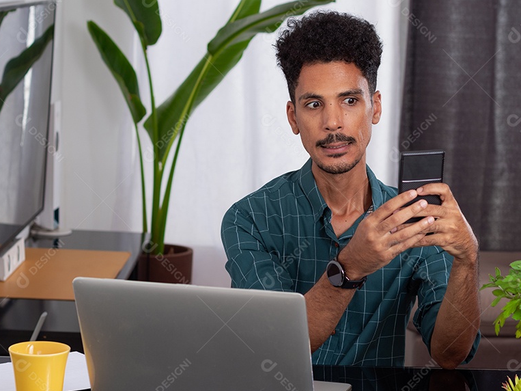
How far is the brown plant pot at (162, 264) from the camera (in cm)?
318.6
